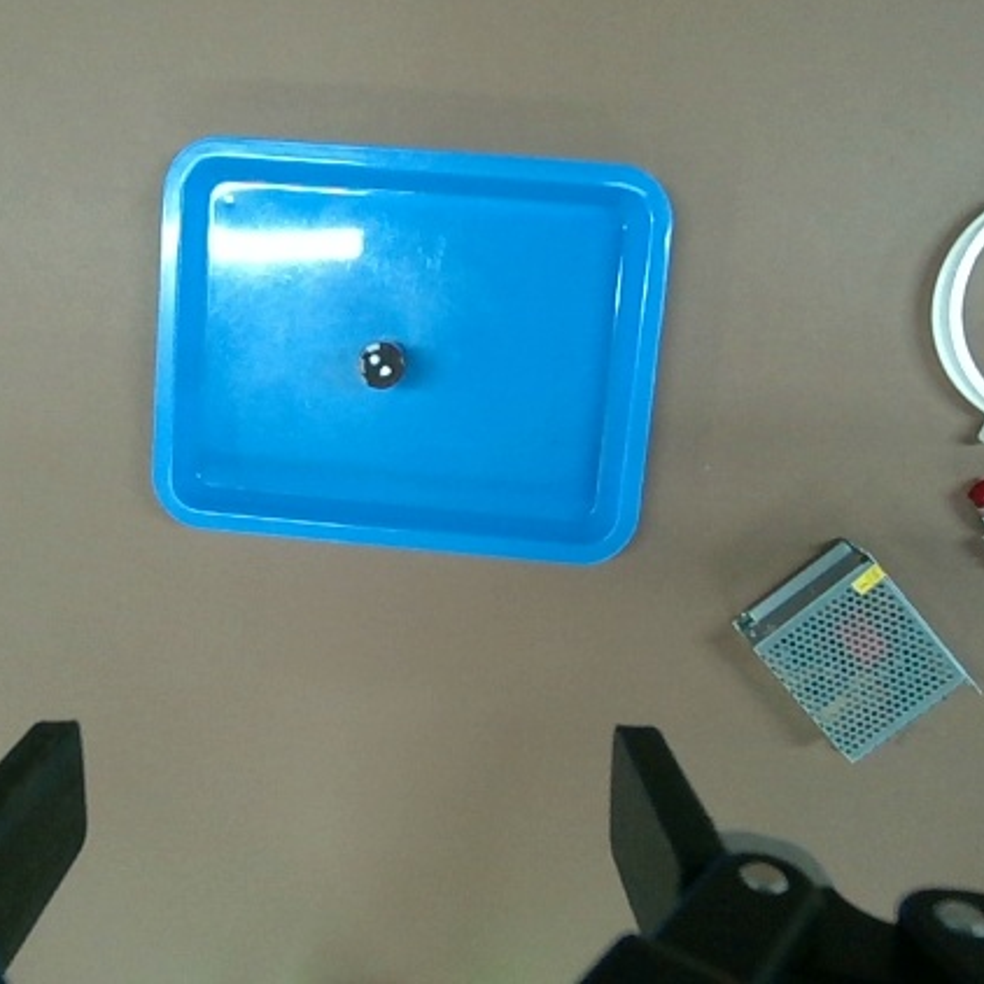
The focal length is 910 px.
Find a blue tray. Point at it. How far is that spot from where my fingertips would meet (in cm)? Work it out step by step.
Where the fingertips would meet: pixel (347, 776), depth ≈ 16.4 cm
Blue tray: pixel (507, 273), depth ≈ 61.9 cm
Forward = object depth - fingertip depth = 61.9 - 16.4 = 45.5 cm
Right of the fingertips ≈ 8.1 cm
Down from the fingertips ≈ -17.2 cm
Total distance = √(forward² + right² + down²) = √(45.5² + 8.1² + (-17.2)²) = 49.3 cm
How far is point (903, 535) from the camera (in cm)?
63.0
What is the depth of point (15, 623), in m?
0.68
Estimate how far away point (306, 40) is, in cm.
60.6
